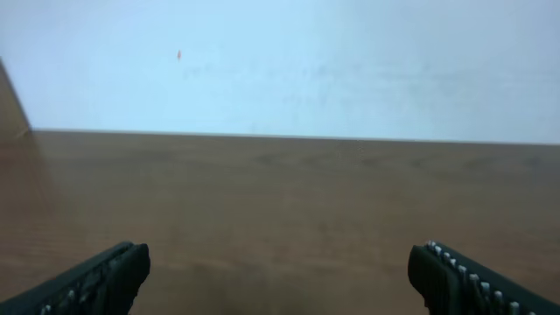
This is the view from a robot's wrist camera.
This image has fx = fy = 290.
How far off is the spot at (404, 177) from whoever took this picture in centimeters? Answer in a sentence.
The camera is 50.6 cm from the spot at (404, 177).
For this image, determine the depth of the spot at (398, 246). I need it in centimeters. Tell me briefly.
36.3 cm or so.
From the camera, how far is the spot at (319, 173) in centimeters? Tell me briefly.
Close to 50.5 cm.
